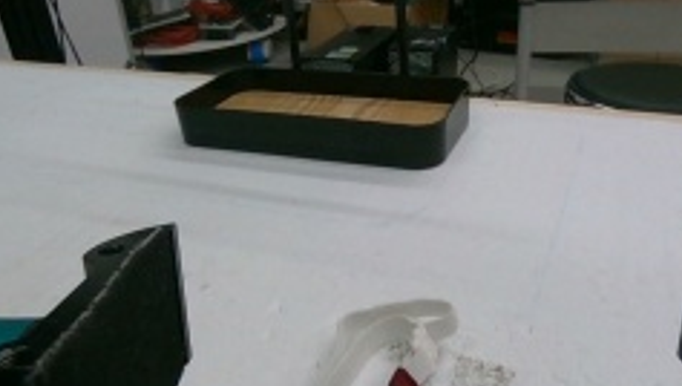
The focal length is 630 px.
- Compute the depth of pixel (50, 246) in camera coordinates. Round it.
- Around 34 centimetres.
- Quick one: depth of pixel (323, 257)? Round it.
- Estimated at 31 centimetres.
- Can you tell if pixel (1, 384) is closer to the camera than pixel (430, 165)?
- Yep.
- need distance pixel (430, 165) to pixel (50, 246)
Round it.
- The distance is about 22 centimetres.
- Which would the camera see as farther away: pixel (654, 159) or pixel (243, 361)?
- Pixel (654, 159) is farther.
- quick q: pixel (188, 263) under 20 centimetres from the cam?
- Nope.
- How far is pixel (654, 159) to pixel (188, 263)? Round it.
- The distance is about 29 centimetres.
